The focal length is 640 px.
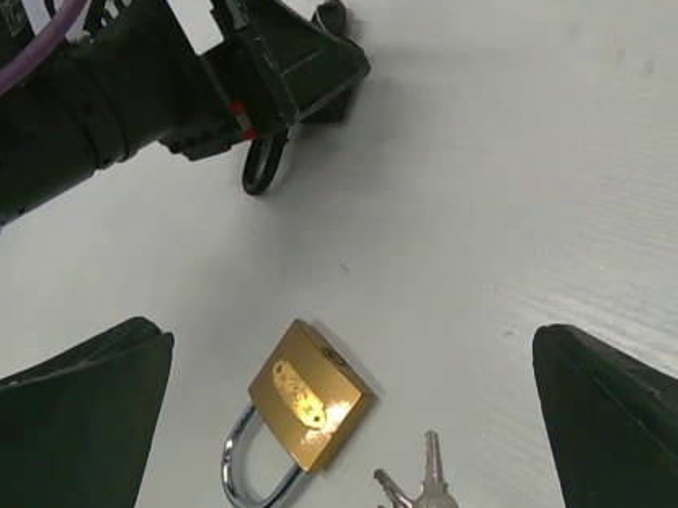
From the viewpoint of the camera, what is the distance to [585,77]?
0.974 ft

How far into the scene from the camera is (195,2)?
1.918 ft

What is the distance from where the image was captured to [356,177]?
374mm

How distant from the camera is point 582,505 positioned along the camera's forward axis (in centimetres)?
11.7

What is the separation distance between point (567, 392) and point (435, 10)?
306 mm

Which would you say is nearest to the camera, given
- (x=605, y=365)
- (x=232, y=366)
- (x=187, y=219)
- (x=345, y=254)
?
(x=605, y=365)

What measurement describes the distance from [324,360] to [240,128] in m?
0.125

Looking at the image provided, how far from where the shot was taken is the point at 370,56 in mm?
402

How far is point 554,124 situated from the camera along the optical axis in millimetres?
300

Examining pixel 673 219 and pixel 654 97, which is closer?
pixel 673 219

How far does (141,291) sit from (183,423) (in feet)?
0.404

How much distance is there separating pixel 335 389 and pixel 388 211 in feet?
0.329

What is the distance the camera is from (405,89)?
1.223ft

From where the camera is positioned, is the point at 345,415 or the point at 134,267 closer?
the point at 345,415

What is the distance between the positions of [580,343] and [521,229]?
17.9 centimetres

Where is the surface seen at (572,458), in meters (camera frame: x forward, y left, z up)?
(0.122, -0.045, -0.039)

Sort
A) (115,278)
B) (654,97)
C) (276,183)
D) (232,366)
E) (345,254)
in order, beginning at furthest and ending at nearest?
1. (115,278)
2. (276,183)
3. (232,366)
4. (345,254)
5. (654,97)

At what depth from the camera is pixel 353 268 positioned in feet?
1.159

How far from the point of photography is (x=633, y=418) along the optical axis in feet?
0.313

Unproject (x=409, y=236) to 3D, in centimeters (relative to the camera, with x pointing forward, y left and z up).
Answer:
(33.6, -3.7, 0.9)

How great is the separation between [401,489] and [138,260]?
29.9 cm

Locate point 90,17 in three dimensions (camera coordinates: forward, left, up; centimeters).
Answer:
(32.1, 12.4, 11.8)

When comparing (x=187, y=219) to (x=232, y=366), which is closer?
(x=232, y=366)
